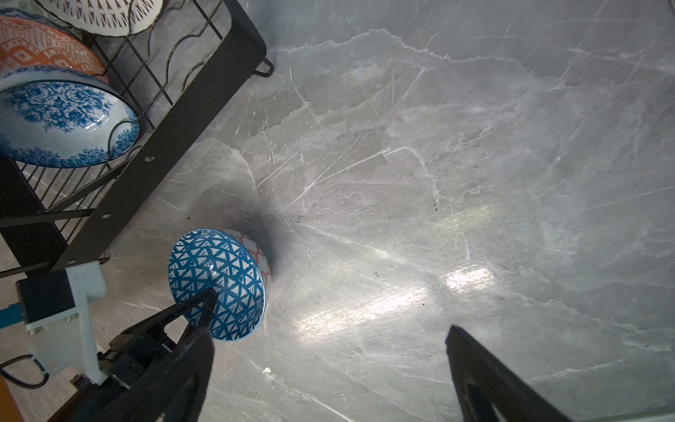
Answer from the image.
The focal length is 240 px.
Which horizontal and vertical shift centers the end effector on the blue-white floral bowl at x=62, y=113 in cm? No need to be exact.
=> 31 cm to the left and 5 cm up in the gripper's own frame.
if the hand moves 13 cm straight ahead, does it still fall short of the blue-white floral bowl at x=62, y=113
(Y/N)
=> Y
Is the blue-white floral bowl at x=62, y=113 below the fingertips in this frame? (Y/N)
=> N.
